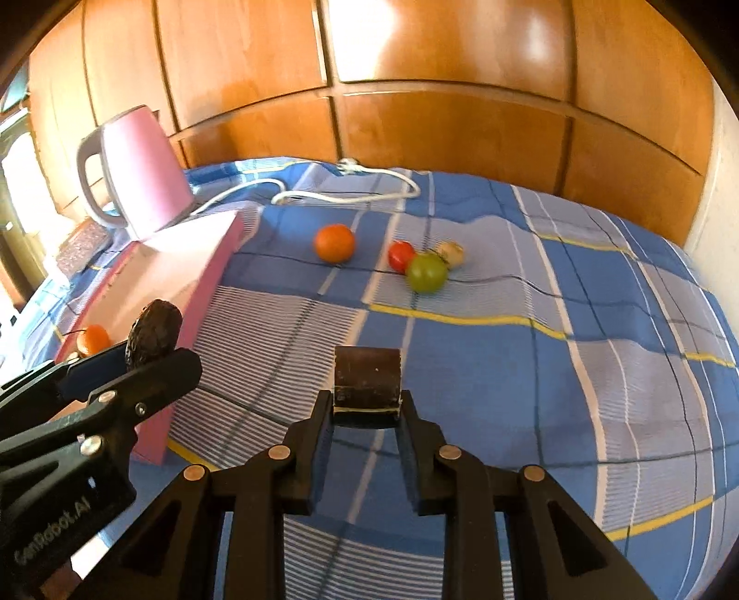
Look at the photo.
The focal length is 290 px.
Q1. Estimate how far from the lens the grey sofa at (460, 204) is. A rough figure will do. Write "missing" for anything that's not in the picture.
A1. missing

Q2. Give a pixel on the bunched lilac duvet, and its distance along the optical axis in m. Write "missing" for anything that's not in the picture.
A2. missing

Q3. Give the pixel coordinates of the blue checked bedspread. Write "missing" for anything that's not in the picture.
A3. (531, 369)

